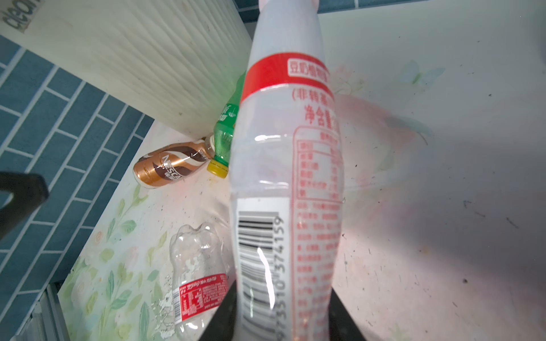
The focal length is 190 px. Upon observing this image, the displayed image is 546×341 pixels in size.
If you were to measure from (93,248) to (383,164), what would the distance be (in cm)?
59.7

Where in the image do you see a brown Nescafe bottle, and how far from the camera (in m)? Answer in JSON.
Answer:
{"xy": [171, 167], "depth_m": 0.318}

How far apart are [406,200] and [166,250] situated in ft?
1.181

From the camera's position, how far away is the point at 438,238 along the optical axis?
17.9 centimetres

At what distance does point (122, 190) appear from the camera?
451mm

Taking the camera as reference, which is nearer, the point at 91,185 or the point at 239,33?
the point at 239,33

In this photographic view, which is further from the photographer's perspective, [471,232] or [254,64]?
[471,232]

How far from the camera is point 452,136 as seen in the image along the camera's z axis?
200 millimetres

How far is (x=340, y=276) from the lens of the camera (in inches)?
8.01

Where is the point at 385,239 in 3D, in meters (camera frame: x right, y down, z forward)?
(0.110, 0.058, 0.197)

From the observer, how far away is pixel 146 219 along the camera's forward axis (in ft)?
1.240

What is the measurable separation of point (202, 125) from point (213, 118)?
2.4 cm

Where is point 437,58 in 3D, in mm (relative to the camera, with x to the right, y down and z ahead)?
(193, -137, 233)

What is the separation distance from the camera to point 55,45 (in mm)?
193

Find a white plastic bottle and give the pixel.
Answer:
[283, 177]

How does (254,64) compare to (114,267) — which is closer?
(254,64)

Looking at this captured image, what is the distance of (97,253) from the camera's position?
16.36 inches

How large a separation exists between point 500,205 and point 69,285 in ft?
2.407

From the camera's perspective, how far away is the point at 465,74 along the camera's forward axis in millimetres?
214
